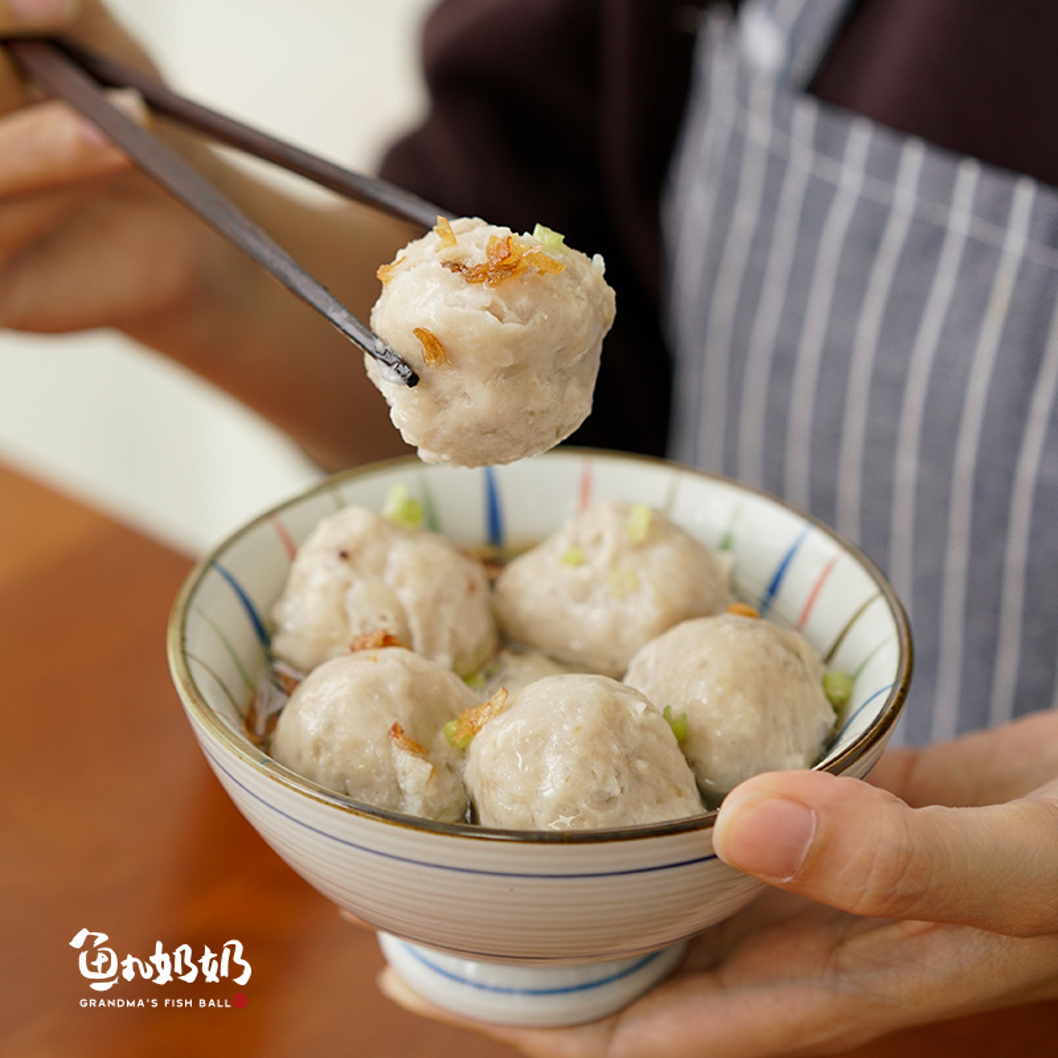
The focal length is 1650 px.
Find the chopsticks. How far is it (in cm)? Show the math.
Pixel: (199, 192)
Edges: (24, 37), (417, 374)
Apparent span = sqrt((417 - 24)^2 + (374 - 37)^2) = 518 px
Actual span ≈ 9.3 cm
Distance from the camera = focal length * actual span / apparent span = 1650 * 9.3 / 518 = 29.6 cm
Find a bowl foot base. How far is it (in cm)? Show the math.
Pixel: (527, 984)
Edges: (397, 974), (664, 976)
Apparent span = sqrt((664 - 397)^2 + (976 - 974)^2) = 267 px
Actual span ≈ 4.7 cm
Distance from the camera = focal length * actual span / apparent span = 1650 * 4.7 / 267 = 29.0 cm
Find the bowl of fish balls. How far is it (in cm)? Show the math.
Pixel: (528, 706)
Edges: (195, 733), (909, 675)
Apparent span = sqrt((909 - 195)^2 + (733 - 675)^2) = 716 px
Actual span ≈ 12.5 cm
Distance from the camera = focal length * actual span / apparent span = 1650 * 12.5 / 716 = 28.8 cm
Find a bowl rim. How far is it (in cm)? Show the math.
Pixel: (493, 832)
Edges: (176, 679), (911, 663)
Apparent span = sqrt((911 - 176)^2 + (679 - 663)^2) = 735 px
Actual span ≈ 11.5 cm
Distance from the camera = focal length * actual span / apparent span = 1650 * 11.5 / 735 = 25.8 cm
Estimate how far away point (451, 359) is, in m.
0.26
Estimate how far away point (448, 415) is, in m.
0.26
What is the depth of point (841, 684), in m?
0.30
